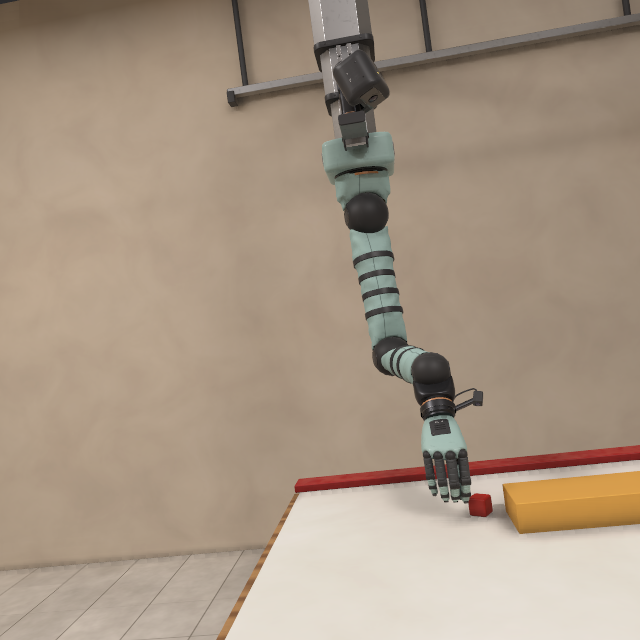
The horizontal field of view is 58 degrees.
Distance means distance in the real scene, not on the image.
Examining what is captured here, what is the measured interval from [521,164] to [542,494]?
94.03 inches

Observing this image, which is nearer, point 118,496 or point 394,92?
point 394,92

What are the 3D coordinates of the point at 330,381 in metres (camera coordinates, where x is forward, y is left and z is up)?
(3.084, -0.056, -0.327)

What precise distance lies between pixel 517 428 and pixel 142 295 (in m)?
2.12

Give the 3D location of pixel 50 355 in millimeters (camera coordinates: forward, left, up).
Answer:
(3273, 1520, -200)

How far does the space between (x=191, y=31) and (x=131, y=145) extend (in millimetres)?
699

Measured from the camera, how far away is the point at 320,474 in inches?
121.80

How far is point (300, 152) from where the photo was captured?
3095 mm

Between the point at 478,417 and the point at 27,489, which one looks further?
the point at 27,489

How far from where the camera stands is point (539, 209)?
2.95 metres

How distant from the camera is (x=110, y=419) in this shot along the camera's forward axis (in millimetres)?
3233

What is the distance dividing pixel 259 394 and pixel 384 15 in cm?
210.5

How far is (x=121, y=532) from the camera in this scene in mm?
3230

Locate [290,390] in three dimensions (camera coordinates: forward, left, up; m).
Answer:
(3.110, 0.158, -0.378)

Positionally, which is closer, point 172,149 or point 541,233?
point 541,233

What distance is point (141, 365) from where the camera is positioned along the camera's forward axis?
10.529ft

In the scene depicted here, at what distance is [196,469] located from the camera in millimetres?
3175

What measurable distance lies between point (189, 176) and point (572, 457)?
8.342ft

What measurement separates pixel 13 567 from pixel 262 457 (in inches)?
62.81

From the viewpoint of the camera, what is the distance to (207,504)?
3169 mm

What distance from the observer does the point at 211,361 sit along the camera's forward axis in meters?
3.16
